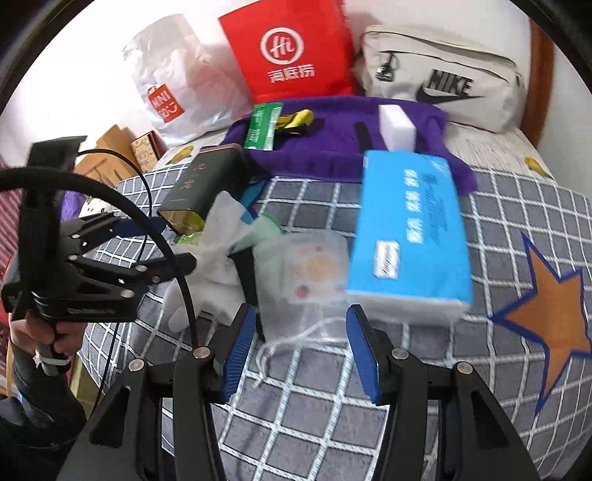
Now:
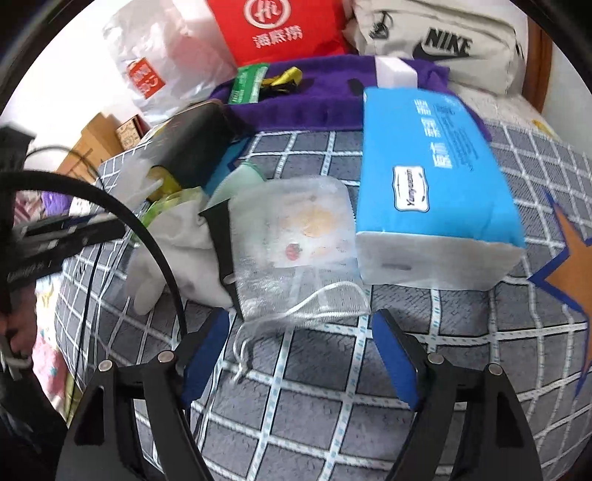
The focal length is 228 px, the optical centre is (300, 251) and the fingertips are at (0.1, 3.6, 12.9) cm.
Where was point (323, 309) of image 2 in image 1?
[323, 336]
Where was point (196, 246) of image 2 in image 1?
[227, 283]
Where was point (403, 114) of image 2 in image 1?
[393, 185]
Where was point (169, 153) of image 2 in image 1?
[198, 200]
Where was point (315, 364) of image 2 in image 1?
[316, 374]
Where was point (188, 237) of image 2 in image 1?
[220, 275]
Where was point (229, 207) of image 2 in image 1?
[253, 254]
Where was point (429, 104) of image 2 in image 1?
[417, 173]
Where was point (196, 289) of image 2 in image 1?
[227, 316]
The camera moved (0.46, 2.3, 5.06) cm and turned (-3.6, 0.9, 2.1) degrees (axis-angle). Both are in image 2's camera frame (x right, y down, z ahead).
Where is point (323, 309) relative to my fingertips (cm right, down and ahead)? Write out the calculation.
Match in image 1: (323, 336)
Lens distortion: too large to triangulate
Estimated depth: about 11.9 cm
Right of the camera = (x - centre x) * depth / focal length = (323 - 300) * 11.9 / 228 = 1.2 cm
Down from the camera = (y - centre y) * depth / focal length = (309 - 251) * 11.9 / 228 = 3.0 cm
Offset = (right, down, depth) - fingertips = (1.2, 3.0, 11.9) - (0.1, 3.6, 12.9) = (1.1, -0.6, -1.0) cm
Would the fingertips close on that exact spot? yes
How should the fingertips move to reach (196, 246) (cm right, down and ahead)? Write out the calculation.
Match in image 1: (227, 283)
Lens distortion: too large to triangulate
Estimated depth: about 15.6 cm
Right of the camera: about -7.7 cm
Down from the camera: about -0.4 cm
Offset = (right, down, depth) - fingertips = (-7.7, -0.4, 15.6) - (0.1, 3.6, 12.9) = (-7.8, -4.0, 2.7) cm
Would the fingertips close on that exact spot? no
